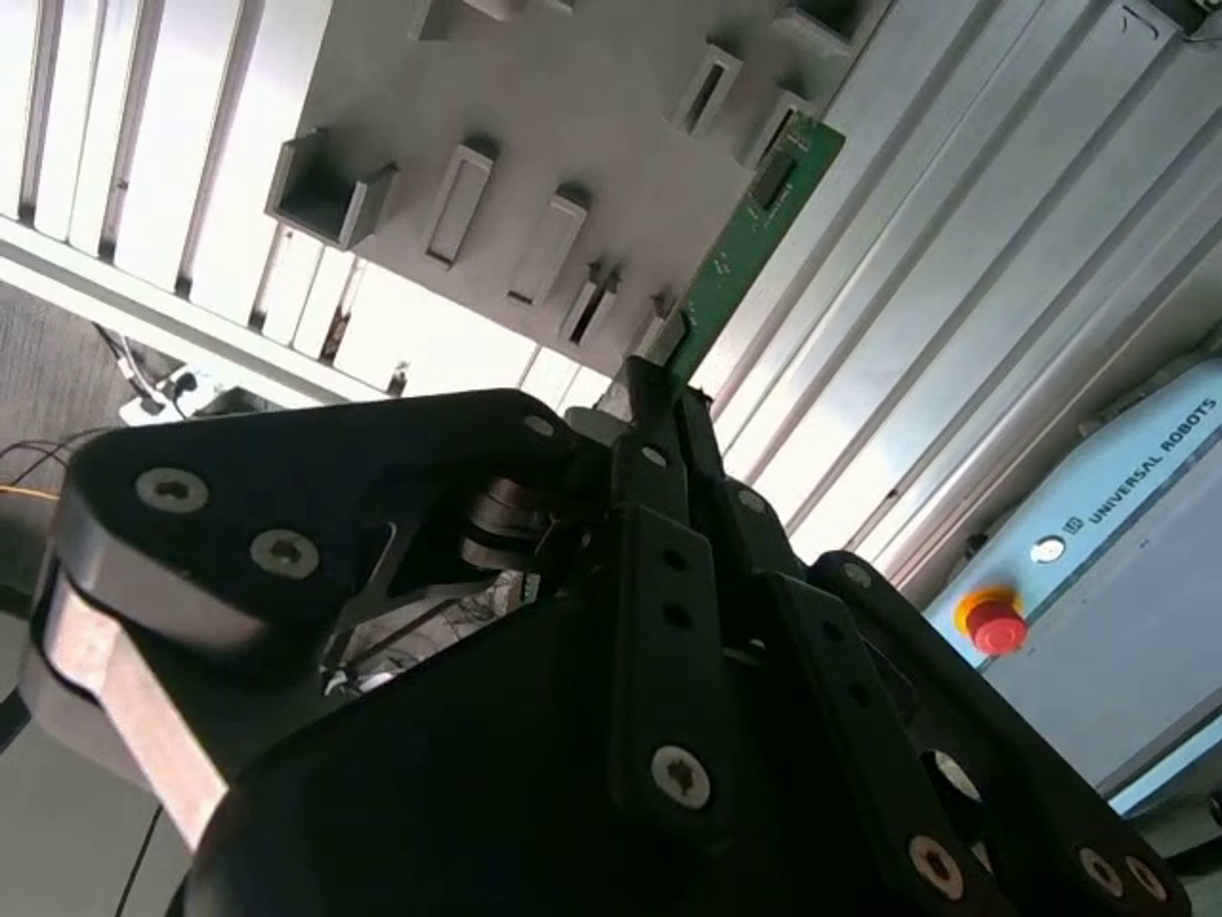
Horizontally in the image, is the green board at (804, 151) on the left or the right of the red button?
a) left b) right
a
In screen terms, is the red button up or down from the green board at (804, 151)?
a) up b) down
b
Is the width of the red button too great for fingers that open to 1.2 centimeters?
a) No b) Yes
b
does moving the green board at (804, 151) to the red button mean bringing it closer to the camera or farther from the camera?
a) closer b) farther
b
